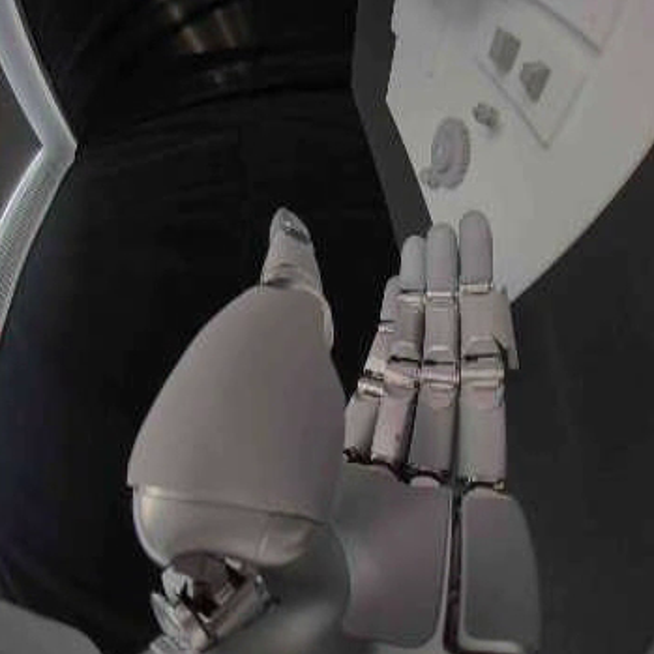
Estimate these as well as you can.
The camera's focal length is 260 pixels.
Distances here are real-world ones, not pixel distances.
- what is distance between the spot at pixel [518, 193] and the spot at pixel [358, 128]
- about 1180mm
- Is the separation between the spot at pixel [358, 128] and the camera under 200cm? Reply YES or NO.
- YES
